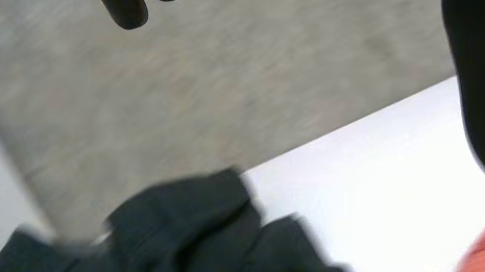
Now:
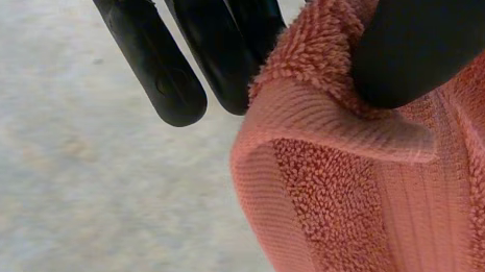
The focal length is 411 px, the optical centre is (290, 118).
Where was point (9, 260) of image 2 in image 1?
[46, 10]
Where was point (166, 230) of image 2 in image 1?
[204, 47]
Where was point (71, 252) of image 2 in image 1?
[105, 28]
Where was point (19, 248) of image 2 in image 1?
[57, 2]
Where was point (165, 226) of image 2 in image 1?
[204, 43]
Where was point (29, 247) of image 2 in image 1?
[67, 6]
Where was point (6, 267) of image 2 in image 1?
[41, 16]
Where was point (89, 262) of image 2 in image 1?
[119, 45]
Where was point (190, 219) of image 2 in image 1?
[231, 46]
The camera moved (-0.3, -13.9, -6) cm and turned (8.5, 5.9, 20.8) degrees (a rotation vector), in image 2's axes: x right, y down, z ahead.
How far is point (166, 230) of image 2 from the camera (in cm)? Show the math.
Same point in image 1: (204, 47)
Lens distortion: small
With the camera's turn undone = (204, 47) rotated by (-8.5, -5.9, -20.8) degrees = (151, 150)
Disparity in y = 150 - 230 = -80 px
Pixels from centre = 150 - 118 = 32 px
Depth = (focal length * move down - pixels from centre * move ahead) / disparity = (411 * (-13.9) - 32 * (-6)) / (-80) = (-5712.9 - (-192)) / (-80) = -5520.9 / (-80) = 69.0 cm
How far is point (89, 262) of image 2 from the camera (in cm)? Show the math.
Same point in image 1: (119, 45)
Lens distortion: small
With the camera's turn undone = (119, 45) rotated by (-8.5, -5.9, -20.8) degrees = (64, 179)
Disparity in y = 179 - 262 = -83 px
Pixels from centre = 179 - 118 = 61 px
Depth = (focal length * move down - pixels from centre * move ahead) / disparity = (411 * (-13.9) - 61 * (-6)) / (-83) = (-5712.9 - (-366)) / (-83) = -5346.9 / (-83) = 64.4 cm
